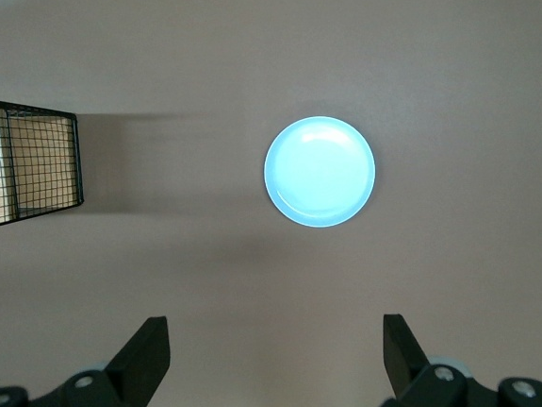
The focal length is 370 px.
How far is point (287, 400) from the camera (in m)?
0.67
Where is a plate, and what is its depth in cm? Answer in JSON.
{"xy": [320, 164], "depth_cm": 61.4}
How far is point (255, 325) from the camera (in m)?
0.65
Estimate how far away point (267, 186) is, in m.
0.61
